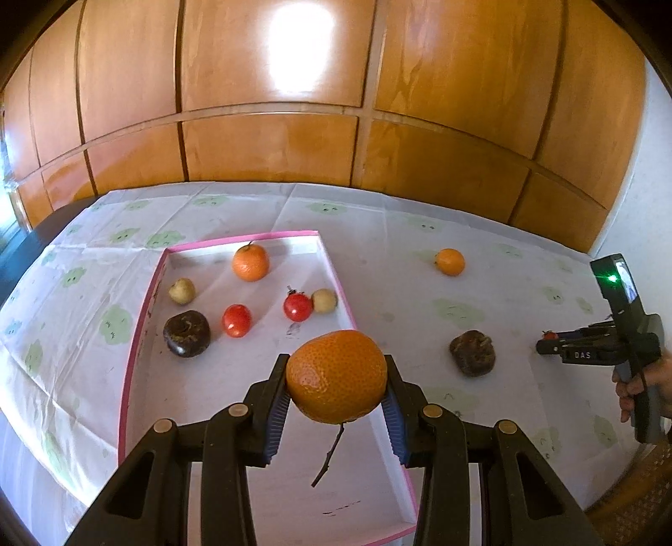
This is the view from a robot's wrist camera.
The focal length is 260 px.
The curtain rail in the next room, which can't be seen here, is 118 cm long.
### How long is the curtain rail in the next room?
The curtain rail in the next room is 118 cm long.

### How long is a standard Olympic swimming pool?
A standard Olympic swimming pool is 50 metres long.

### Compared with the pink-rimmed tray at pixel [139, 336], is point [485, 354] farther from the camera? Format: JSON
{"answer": true}

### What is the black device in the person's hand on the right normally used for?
Gripping and picking up objects

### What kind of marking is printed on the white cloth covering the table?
The cloth has scattered pale green blotch-like shapes printed on it.

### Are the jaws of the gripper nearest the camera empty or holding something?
Holding something

